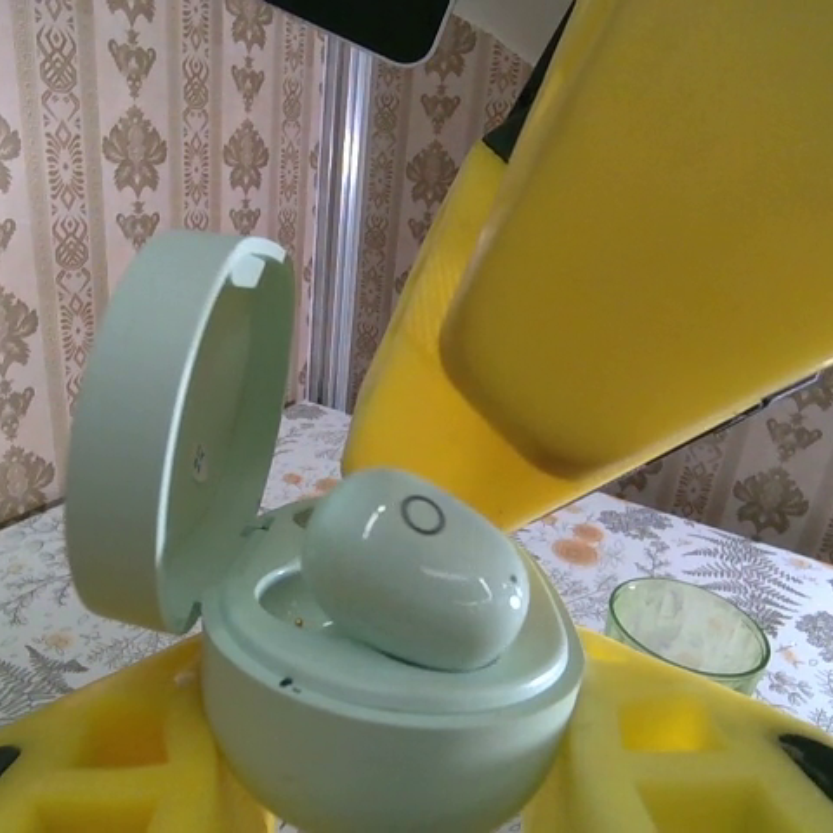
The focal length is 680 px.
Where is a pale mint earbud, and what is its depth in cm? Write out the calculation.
Pixel: (406, 568)
Endpoints: (309, 519), (520, 625)
Size in pixels = √((520 - 309)² + (625 - 519)²) = 236 px
Actual size ≈ 2.0 cm
Depth = focal length × actual size / size in pixels = 680 × 2.0 / 236 = 5.8 cm
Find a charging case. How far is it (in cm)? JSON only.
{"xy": [353, 738], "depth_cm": 5.1}
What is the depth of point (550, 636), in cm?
6.4
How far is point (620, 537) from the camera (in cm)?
62.5
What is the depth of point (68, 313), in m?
0.572
